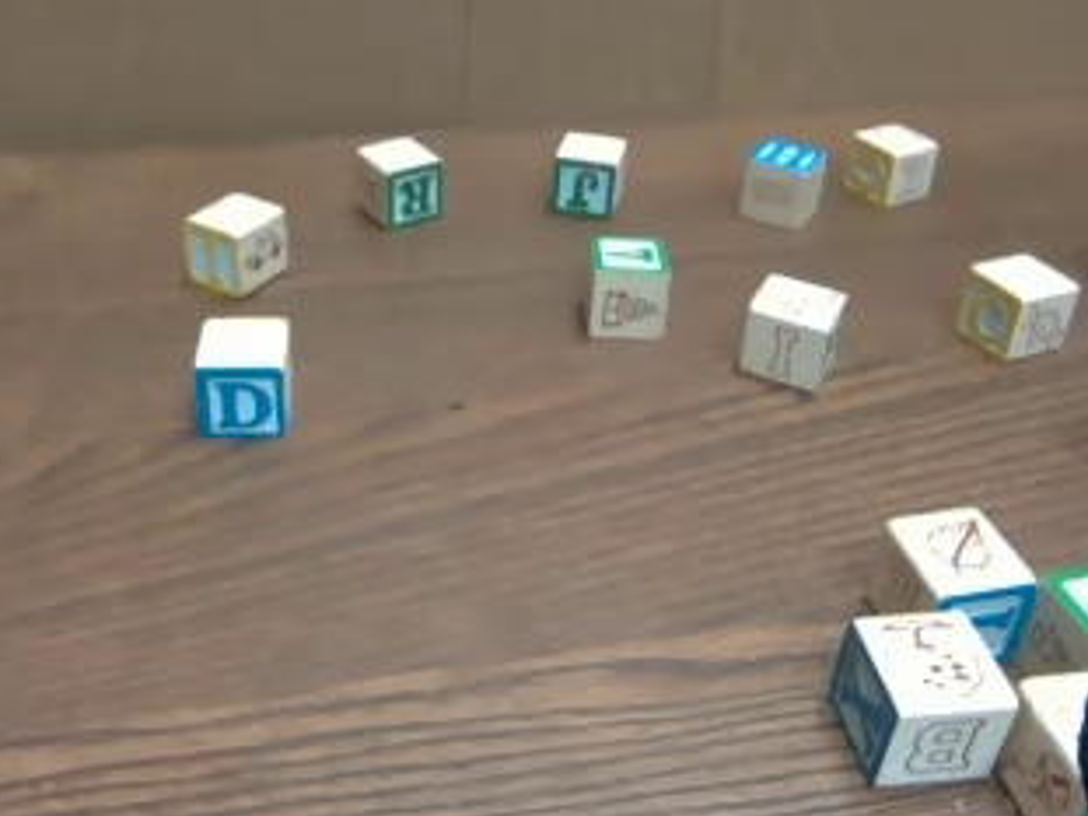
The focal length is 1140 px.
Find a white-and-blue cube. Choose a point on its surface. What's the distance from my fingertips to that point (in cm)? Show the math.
Where the fingertips would meet: at (468, 690), depth ≈ 9.5 cm
White-and-blue cube: at (246, 341), depth ≈ 38.7 cm
Forward = object depth − fingertip depth = 38.7 − 9.5 = 29.2 cm
Right of the fingertips ≈ -7.8 cm
Down from the fingertips ≈ -1.6 cm
Distance = √(forward² + right² + down²) = √(29.2² + (-7.8)² + (-1.6)²) = 30.3 cm
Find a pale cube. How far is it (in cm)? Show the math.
Pixel: (799, 313)
Opposite edges: (780, 379), (805, 285)
Span in the image = √((805 − 780)² + (379 − 285)²) = 97 px
Actual span ≈ 3.7 cm
Depth = focal length × actual span ÷ span in the image = 1140 × 3.7 ÷ 97 = 43.5 cm
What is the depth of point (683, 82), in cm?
65.3
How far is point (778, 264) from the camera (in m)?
0.511
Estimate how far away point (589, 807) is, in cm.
27.3
